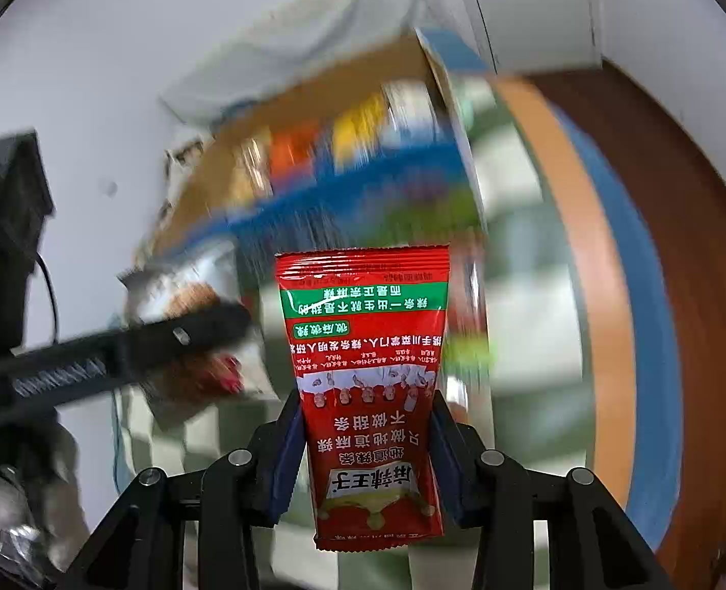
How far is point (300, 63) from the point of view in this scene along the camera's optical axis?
1272 millimetres

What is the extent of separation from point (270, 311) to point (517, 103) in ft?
1.23

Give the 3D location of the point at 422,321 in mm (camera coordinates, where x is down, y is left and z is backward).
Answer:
(8, -17, -92)

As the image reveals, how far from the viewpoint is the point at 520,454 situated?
7.96 inches

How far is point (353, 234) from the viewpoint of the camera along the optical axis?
0.26 metres

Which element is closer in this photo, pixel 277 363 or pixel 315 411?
pixel 315 411

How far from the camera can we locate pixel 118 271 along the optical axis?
994 mm

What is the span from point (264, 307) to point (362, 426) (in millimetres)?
291

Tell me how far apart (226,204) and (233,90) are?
4.699 ft

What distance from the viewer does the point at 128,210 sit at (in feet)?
3.52

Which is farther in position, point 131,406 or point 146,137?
point 146,137

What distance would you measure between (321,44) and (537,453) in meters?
1.72

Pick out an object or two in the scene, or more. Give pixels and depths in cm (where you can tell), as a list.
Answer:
- wooden floor [699, 276]
- red packet [367, 378]: 9.4 cm

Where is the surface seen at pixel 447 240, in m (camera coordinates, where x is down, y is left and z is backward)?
(-0.048, -0.073, -0.265)

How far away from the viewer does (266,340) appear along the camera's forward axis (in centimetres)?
34.8

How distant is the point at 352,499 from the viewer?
99 mm

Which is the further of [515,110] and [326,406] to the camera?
[515,110]

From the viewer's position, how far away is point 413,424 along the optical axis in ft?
0.32
